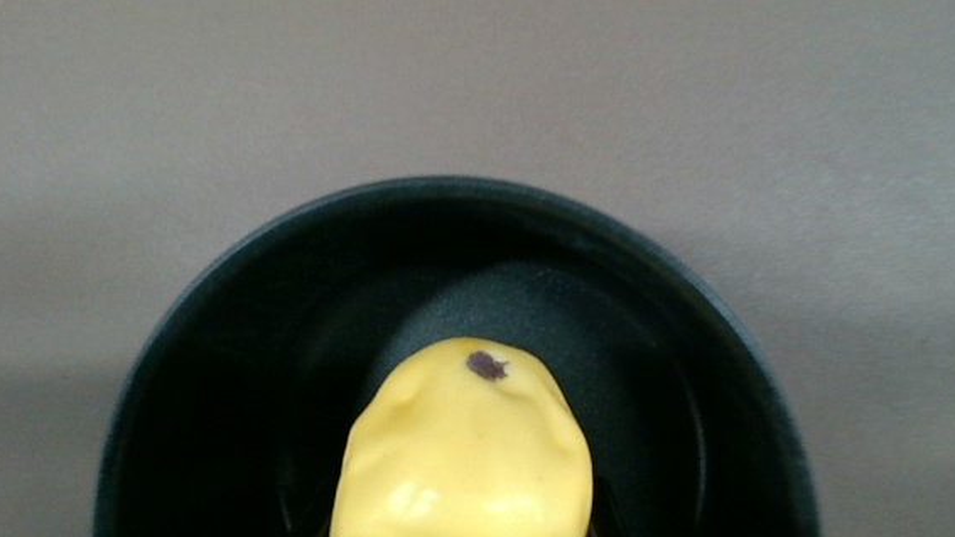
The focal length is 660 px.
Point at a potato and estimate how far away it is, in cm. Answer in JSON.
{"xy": [459, 514], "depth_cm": 11.5}
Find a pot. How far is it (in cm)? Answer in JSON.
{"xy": [184, 421], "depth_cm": 17.6}
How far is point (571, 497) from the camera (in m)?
0.124
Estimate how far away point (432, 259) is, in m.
0.221
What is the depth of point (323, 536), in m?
0.130
